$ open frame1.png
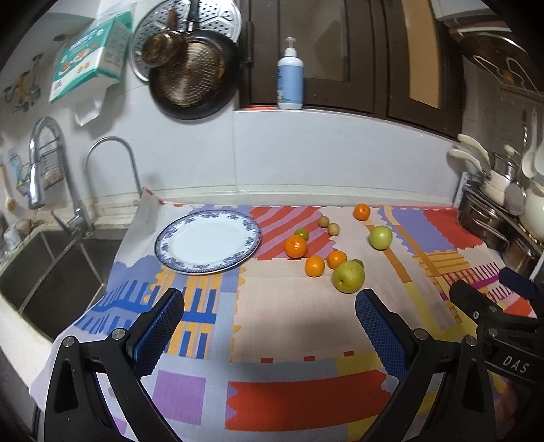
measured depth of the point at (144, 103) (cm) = 38
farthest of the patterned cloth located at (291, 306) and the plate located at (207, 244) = plate
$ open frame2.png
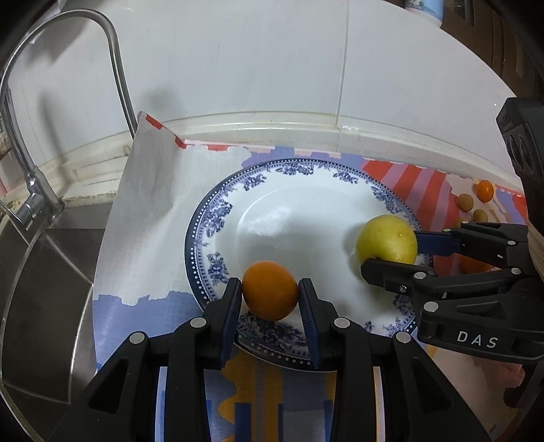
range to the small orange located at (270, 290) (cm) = 11
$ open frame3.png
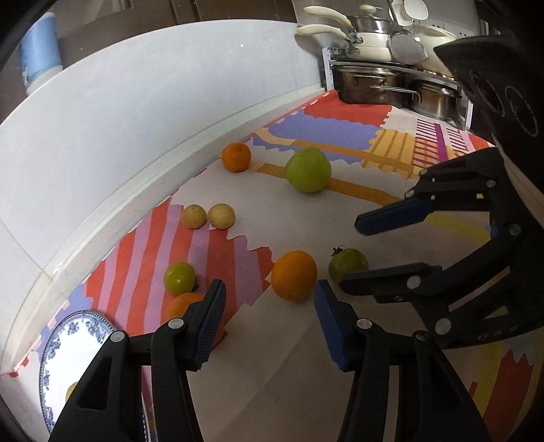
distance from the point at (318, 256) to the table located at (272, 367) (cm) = 9
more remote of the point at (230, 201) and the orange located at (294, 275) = point at (230, 201)
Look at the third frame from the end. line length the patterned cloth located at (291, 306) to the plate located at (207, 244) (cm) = 21
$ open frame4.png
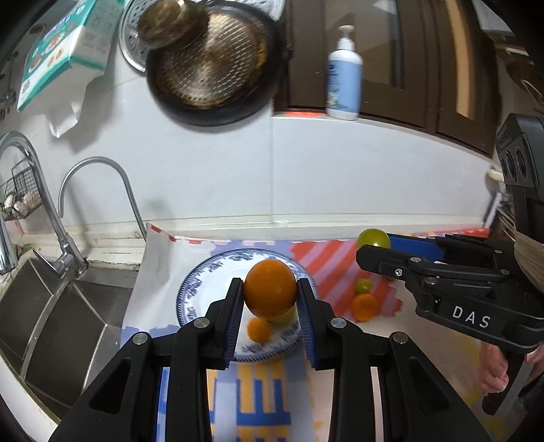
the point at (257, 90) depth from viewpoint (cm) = 25
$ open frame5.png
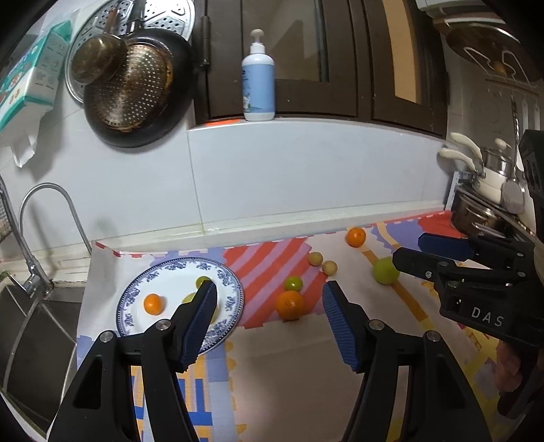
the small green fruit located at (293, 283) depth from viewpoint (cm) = 31
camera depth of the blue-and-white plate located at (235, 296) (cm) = 31
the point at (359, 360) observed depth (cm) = 6
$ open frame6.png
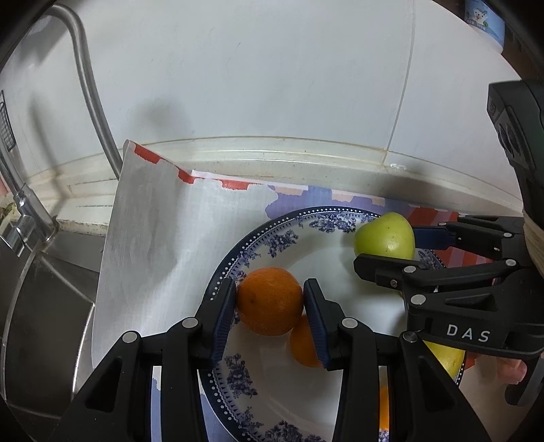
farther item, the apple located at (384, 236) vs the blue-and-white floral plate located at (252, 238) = blue-and-white floral plate
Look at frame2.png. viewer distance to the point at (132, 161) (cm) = 15
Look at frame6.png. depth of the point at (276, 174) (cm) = 20
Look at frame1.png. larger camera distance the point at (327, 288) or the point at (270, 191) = point at (270, 191)
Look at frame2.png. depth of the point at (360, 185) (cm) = 22
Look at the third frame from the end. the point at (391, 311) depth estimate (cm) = 28
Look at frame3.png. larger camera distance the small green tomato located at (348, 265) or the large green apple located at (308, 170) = large green apple
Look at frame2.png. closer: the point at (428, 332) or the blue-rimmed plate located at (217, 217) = point at (428, 332)
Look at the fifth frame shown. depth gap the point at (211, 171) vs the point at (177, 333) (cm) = 29
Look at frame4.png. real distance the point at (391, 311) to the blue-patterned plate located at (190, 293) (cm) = 33
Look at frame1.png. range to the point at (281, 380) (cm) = 19
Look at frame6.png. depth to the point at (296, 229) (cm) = 18
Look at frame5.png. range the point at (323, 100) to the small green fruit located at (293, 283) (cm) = 38
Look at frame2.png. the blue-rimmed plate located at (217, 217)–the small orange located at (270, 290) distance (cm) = 10
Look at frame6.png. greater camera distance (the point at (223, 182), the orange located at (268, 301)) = point at (223, 182)
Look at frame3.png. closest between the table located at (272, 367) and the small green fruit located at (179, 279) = table
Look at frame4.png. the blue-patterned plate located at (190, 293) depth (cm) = 31
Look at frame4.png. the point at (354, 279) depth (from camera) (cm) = 34
